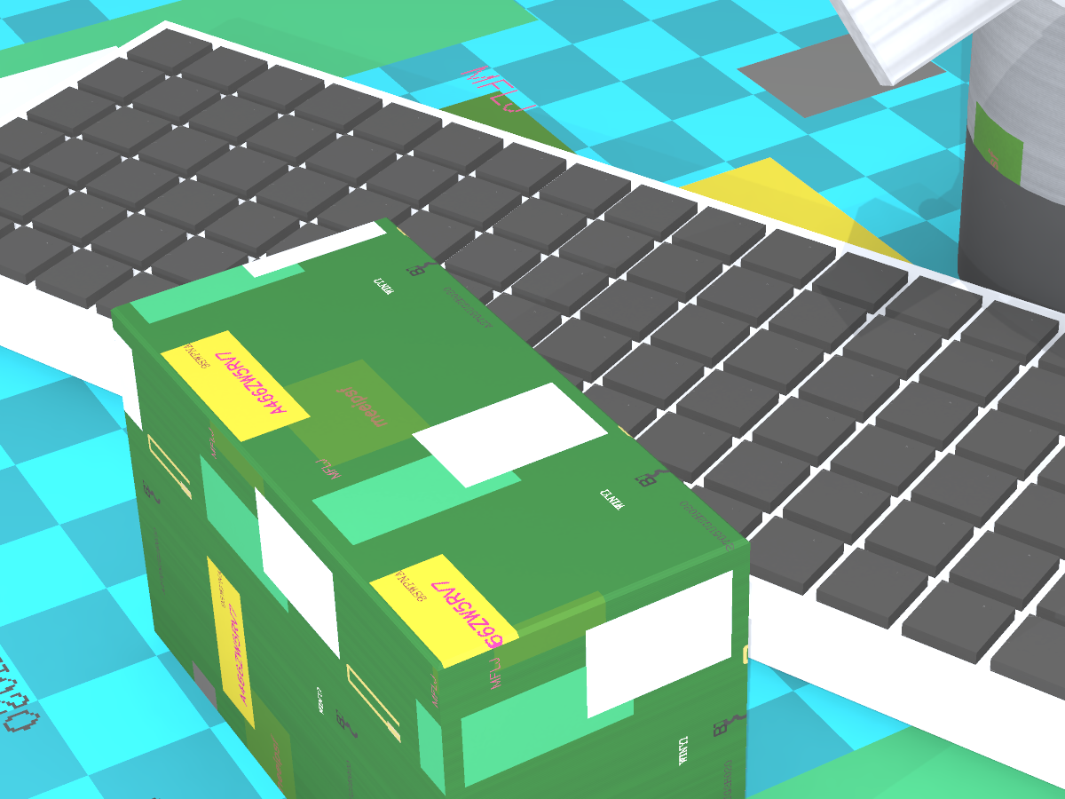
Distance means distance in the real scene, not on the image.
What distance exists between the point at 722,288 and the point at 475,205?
6.9 cm

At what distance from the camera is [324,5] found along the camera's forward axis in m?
0.795

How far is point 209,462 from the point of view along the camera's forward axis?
50.1 cm

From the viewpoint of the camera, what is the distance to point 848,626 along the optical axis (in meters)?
0.542

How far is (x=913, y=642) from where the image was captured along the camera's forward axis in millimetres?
538

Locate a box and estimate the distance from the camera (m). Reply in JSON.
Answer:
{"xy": [422, 543], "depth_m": 0.461}

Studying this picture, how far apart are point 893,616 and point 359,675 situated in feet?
0.403

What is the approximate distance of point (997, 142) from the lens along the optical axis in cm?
62.8

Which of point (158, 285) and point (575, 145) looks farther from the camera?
point (575, 145)

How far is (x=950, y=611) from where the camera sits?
21.28 inches

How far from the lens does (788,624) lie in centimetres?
54.4

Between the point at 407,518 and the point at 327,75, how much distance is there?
11.27 inches

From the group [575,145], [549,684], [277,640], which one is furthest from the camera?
[575,145]

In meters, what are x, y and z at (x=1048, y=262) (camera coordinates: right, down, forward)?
(0.116, -0.031, 0.628)

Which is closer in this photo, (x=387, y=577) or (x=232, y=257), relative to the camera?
(x=387, y=577)

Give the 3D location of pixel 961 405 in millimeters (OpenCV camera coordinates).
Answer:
(91, 1, 596)

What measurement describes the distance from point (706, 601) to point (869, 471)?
0.409 ft

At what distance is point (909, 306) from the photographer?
2.061ft
